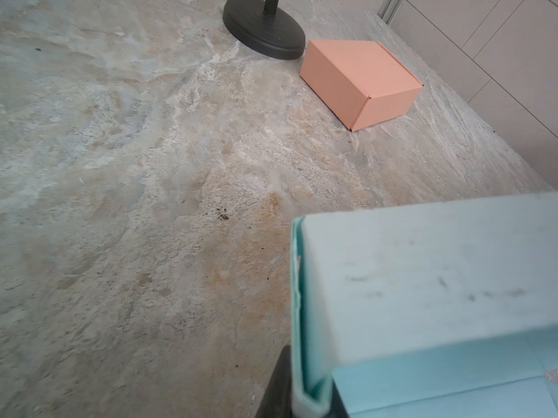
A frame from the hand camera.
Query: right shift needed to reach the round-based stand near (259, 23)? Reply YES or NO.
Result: NO
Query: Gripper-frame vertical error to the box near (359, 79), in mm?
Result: You'd move 105mm up.
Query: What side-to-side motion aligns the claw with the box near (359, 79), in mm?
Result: Just about 72mm right.
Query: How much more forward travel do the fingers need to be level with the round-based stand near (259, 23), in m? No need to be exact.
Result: I'd say 0.32m.
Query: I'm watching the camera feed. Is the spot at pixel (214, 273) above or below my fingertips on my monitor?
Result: In the camera image, the spot at pixel (214, 273) is above the fingertips.
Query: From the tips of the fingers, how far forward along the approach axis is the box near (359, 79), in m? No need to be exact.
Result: Approx. 0.25m.
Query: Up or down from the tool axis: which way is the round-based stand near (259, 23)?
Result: Go up.
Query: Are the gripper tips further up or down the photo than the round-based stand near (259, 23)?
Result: In the photo, the gripper tips appear further down.
